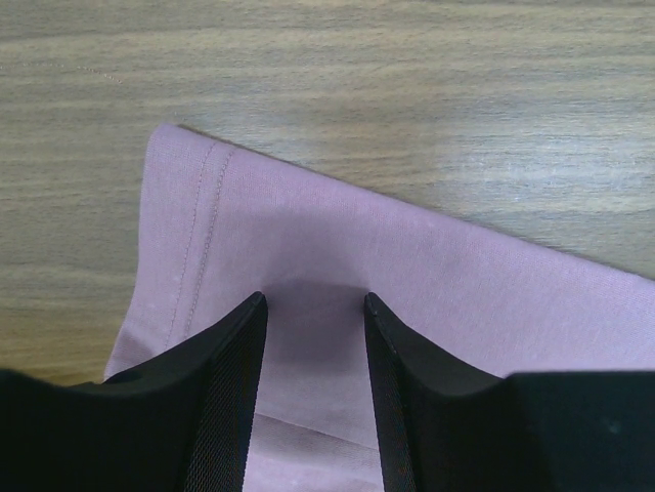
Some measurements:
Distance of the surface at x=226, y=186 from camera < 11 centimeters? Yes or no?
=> no
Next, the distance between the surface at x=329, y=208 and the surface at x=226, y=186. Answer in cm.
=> 3.8
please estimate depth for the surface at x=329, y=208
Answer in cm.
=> 14.4
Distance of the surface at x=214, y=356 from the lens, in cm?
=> 8.7
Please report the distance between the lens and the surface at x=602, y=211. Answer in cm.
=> 14.3
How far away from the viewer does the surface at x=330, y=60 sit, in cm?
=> 13.7
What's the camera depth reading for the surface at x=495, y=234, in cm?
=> 14.6
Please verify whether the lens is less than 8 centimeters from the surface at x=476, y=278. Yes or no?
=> no
